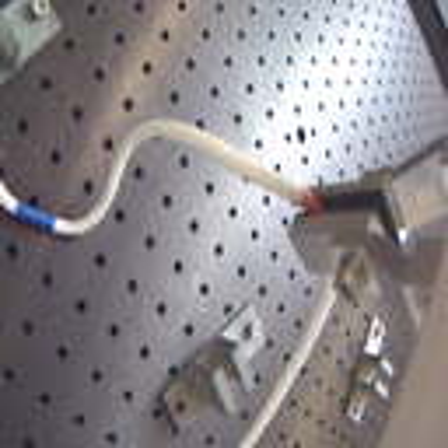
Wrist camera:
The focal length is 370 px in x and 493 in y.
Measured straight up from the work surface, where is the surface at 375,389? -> roughly 2.7 cm
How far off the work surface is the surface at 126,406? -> roughly 0.0 cm
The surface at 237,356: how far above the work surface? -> roughly 2.8 cm
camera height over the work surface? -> roughly 22.7 cm
